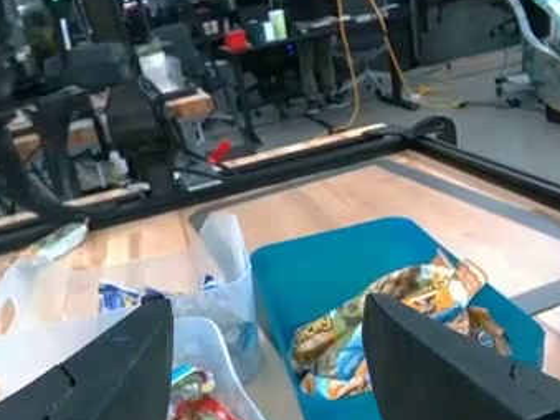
[INFO] the spot at pixel 233,354 range from camera: 0.36 meters
[INFO] the spot at pixel 22,22 distance from lens: 0.41 meters
[INFO] foreground pick, the spot at pixel 346,111 vs the teal tray at 339,278: The teal tray at 339,278
[INFO] the spot at pixel 400,10 farther than the spot at pixel 537,129 by: 0.86 meters
[INFO] estimated depth of the spot at pixel 131,392: 0.07 meters
[INFO] d(the teal tray at 339,278, the spot at pixel 131,392): 0.36 meters
[INFO] the spot at pixel 522,134 depth value: 3.21 meters
[INFO] spatial distance the spot at pixel 233,354 to the spot at pixel 346,111: 3.85 meters
